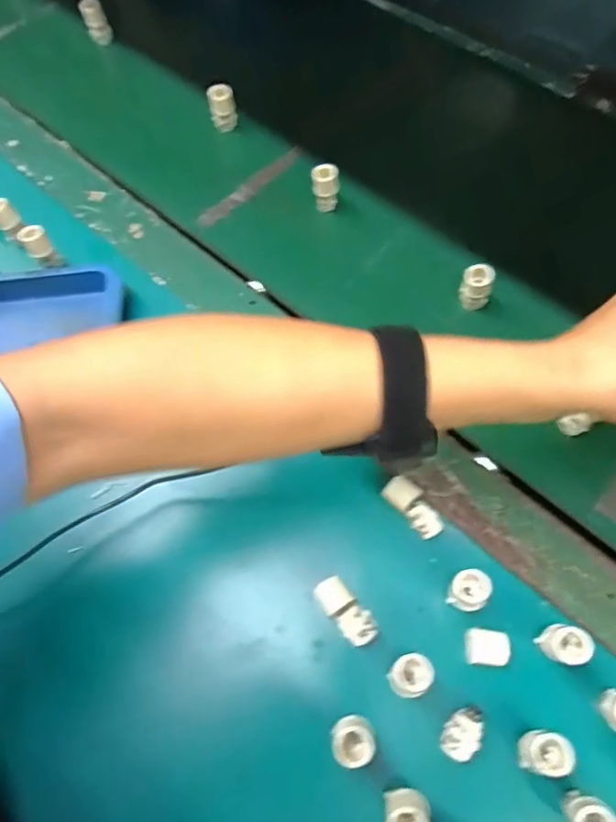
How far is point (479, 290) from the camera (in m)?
0.420
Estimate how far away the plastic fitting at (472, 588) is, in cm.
33.0
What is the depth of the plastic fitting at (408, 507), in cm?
36.3
